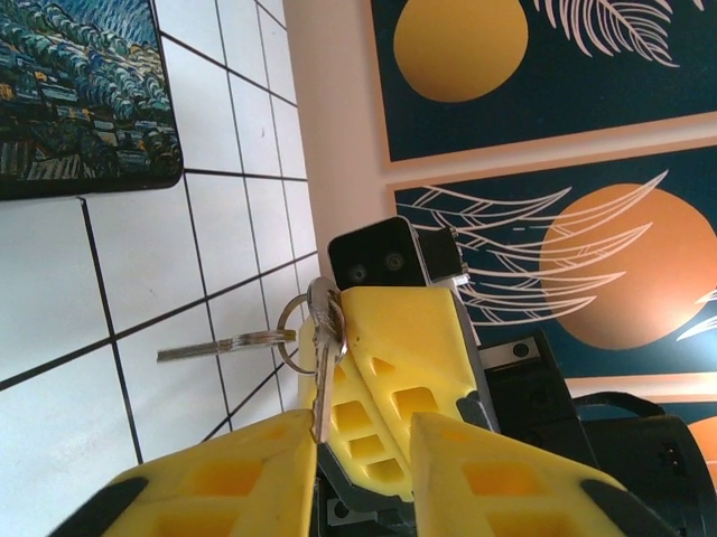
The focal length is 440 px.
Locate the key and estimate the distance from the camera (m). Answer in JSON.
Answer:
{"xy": [324, 370], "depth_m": 0.098}

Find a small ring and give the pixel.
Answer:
(290, 323)

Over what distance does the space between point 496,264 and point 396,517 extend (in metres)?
0.553

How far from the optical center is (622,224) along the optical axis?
604mm

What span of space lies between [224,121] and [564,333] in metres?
0.539

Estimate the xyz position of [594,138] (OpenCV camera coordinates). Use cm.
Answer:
(32.2, -18.0, 59.5)

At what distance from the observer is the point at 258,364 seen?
422 mm

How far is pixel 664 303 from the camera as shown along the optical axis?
0.612 metres

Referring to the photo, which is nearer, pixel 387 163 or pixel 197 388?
pixel 197 388

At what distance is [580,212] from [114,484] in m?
0.660

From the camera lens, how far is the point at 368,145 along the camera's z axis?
65.4cm

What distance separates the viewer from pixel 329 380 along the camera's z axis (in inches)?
3.88

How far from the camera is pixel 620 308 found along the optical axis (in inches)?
24.57

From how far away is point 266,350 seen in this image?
0.441 metres

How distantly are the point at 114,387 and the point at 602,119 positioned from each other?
63.8 cm

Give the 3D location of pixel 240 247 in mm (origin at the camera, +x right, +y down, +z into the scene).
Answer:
(-107, -21, 409)

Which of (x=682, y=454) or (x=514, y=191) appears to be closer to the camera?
(x=682, y=454)

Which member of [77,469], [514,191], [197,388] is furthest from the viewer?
[514,191]

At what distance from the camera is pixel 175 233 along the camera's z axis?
0.317 m
